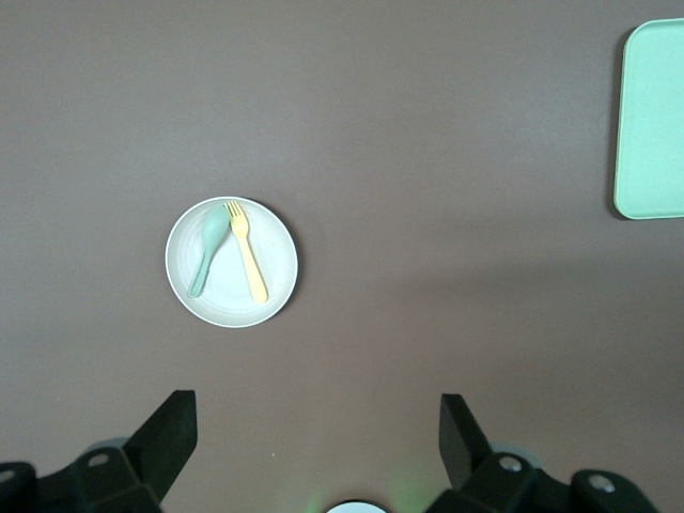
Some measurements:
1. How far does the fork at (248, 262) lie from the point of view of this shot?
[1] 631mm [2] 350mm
1
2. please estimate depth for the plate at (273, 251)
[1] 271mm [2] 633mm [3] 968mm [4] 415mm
2
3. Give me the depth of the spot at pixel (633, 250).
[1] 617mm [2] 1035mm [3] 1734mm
1
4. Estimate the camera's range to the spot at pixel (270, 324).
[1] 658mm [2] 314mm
1
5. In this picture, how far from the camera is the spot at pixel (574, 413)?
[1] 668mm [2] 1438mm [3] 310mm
1
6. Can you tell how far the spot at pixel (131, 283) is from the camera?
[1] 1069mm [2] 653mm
2
